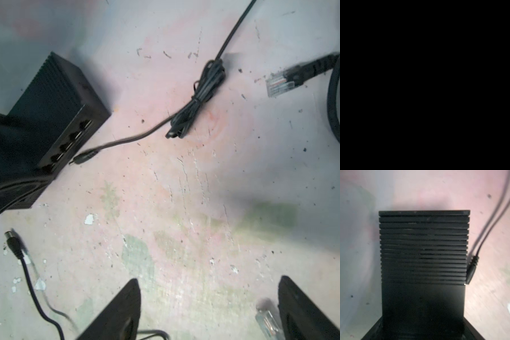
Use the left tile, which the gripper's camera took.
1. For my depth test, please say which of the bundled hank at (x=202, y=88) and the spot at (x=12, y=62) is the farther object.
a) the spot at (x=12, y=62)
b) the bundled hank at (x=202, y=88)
a) the spot at (x=12, y=62)
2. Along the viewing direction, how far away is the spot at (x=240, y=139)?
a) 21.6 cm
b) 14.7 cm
b) 14.7 cm
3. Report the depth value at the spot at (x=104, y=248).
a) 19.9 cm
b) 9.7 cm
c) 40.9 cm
a) 19.9 cm
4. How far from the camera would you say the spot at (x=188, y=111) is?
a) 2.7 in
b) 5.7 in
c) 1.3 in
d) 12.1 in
b) 5.7 in
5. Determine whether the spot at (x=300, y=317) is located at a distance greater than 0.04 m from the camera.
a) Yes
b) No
a) Yes
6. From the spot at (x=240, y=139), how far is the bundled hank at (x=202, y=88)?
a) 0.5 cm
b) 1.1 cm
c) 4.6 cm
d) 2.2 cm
c) 4.6 cm
